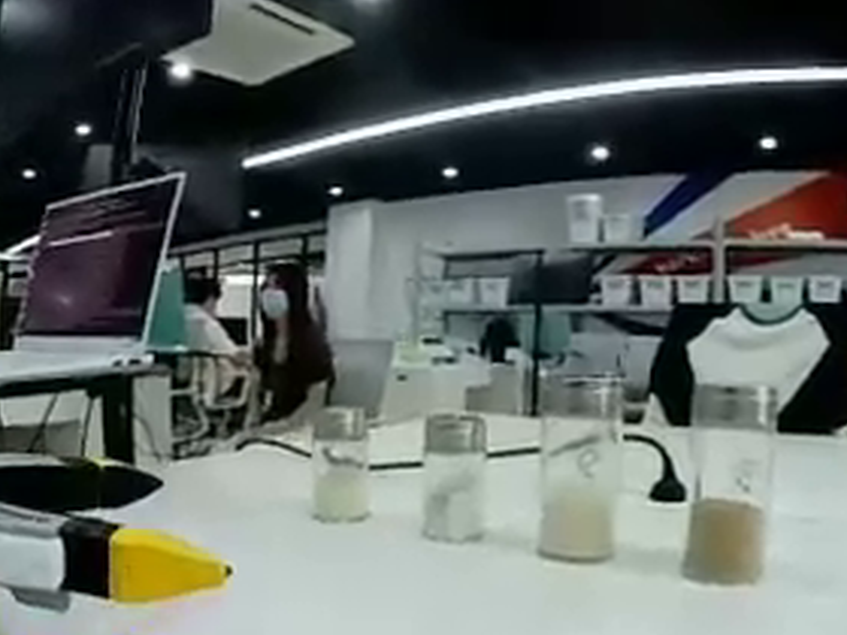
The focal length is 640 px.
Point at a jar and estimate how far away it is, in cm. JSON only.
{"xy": [582, 415], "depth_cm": 39.7}
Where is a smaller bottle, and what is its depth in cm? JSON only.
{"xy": [340, 436], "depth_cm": 47.2}
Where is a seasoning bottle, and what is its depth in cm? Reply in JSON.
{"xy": [455, 436], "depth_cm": 43.8}
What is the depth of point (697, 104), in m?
4.53
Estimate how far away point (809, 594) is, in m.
0.33
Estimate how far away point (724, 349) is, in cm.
124.3
